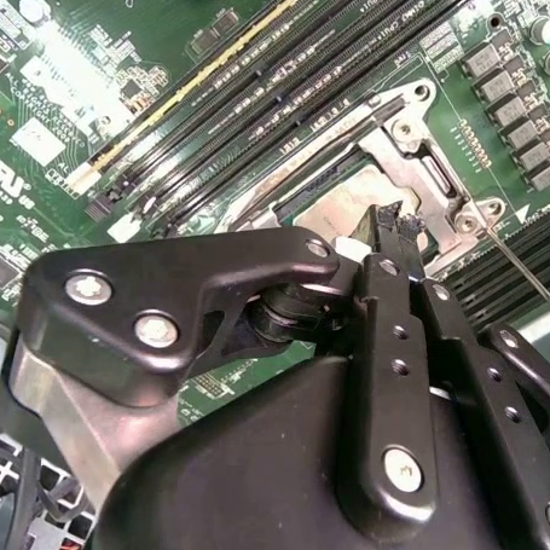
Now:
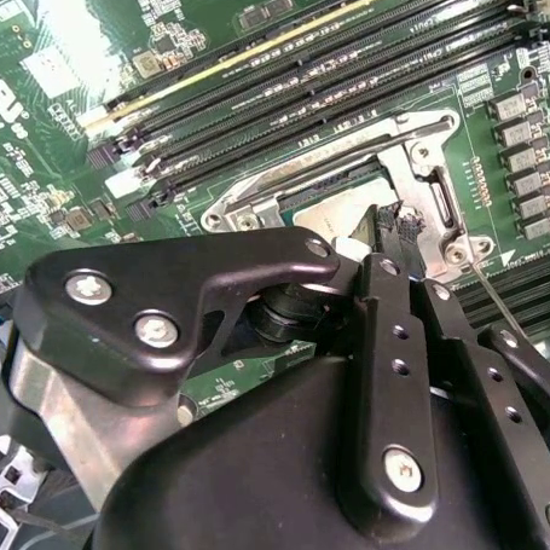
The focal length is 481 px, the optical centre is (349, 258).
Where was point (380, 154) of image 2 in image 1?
[361, 141]
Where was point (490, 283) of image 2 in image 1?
[508, 246]
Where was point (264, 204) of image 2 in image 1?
[262, 218]
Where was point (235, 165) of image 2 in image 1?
[225, 186]
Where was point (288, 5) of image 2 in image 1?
[234, 20]
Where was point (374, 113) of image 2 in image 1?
[346, 102]
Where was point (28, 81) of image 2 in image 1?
[21, 155]
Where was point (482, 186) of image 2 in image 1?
[477, 148]
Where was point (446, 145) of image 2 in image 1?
[428, 116]
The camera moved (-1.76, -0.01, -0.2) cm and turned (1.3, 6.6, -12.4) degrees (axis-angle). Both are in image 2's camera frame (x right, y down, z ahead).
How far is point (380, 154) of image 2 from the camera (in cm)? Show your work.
In image 1: (361, 141)
Lens distortion: small
With the camera's turn undone = (361, 141) rotated by (-1.3, -6.6, 12.4) degrees = (330, 152)
Shift in x = 330 - 380 = -50 px
Pixels from centre = 330 - 349 = -19 px
Depth = (focal length * move right - pixels from centre * move ahead) / shift = (481 * (-1.76) - (-19) * (-0.2)) / (-50) = (-846.56 - 3.8) / (-50) = -850.36 / (-50) = 17.0 cm
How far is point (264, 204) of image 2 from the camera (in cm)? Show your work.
In image 1: (262, 218)
Lens distortion: small
With the camera's turn undone = (262, 218) rotated by (-1.3, -6.6, 12.4) degrees = (214, 204)
Shift in x = 214 - 264 = -50 px
Pixels from centre = 214 - 349 = -135 px
Depth = (focal length * move right - pixels from centre * move ahead) / shift = (481 * (-1.76) - (-135) * (-0.2)) / (-50) = (-846.56 - 27) / (-50) = -873.56 / (-50) = 17.5 cm
